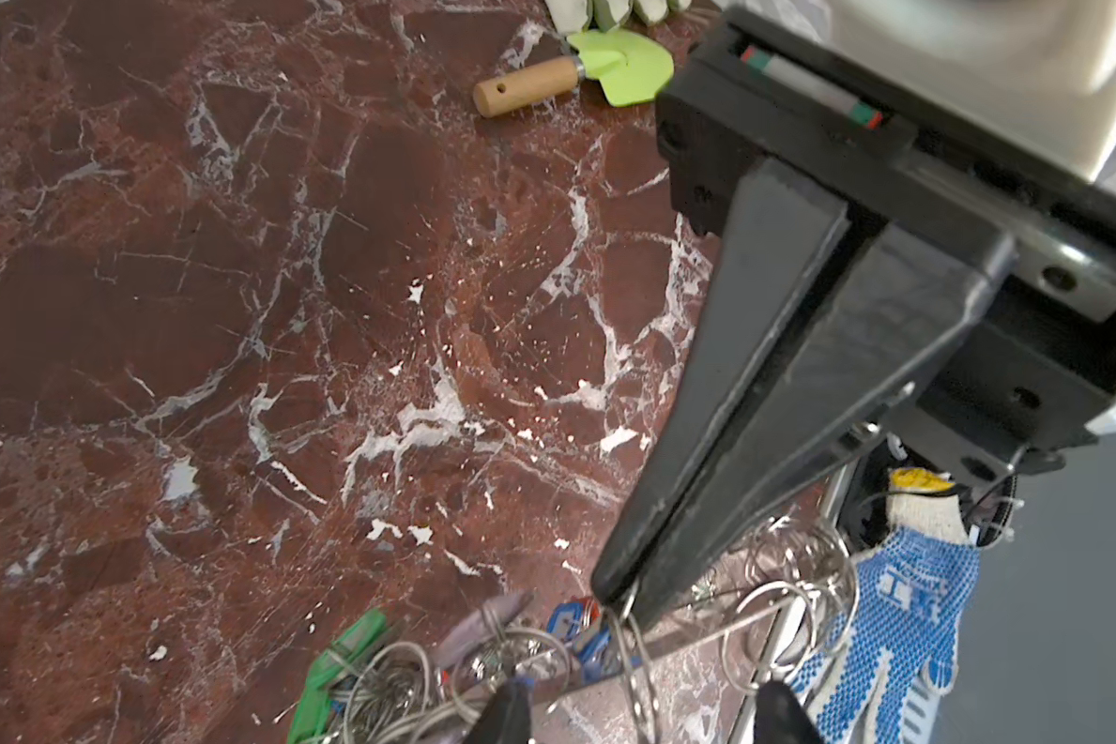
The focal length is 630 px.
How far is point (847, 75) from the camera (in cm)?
12.1
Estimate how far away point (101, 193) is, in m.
0.360
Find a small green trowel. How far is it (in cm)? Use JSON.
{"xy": [624, 60], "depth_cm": 52.0}
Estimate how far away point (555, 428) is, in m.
0.413
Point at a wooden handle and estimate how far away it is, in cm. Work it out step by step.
Pixel: (549, 79)
Endpoints: (475, 103), (578, 70)
Span in the image = sqrt((578 - 475)**2 + (103 - 70)**2) = 108 px
Physical span ~ 8.5 cm
Depth = focal length * physical span / span in the image = 630 * 8.5 / 108 = 49.6 cm
